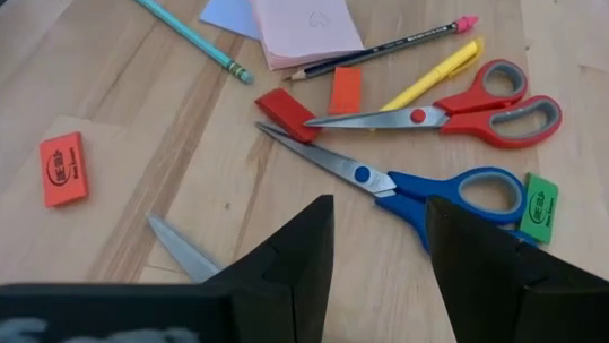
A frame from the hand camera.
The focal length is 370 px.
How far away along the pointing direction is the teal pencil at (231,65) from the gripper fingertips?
Counting only the direction the gripper points, the teal pencil at (231,65) is ahead of the jaw tips by 17 centimeters.
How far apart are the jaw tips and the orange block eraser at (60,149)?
The straight-line distance between the gripper tips and the orange block eraser at (60,149) is 21 centimeters.
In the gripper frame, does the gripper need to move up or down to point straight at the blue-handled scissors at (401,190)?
In the gripper frame, the vertical direction toward the blue-handled scissors at (401,190) is down.
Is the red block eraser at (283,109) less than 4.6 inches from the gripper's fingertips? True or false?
False
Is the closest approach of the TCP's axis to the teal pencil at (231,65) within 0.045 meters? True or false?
False
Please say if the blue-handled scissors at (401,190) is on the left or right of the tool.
Compared with the jaws, the blue-handled scissors at (401,190) is off to the right.
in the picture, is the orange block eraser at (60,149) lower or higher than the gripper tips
The orange block eraser at (60,149) is higher in the picture.
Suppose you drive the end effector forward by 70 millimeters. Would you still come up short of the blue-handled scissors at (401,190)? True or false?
True
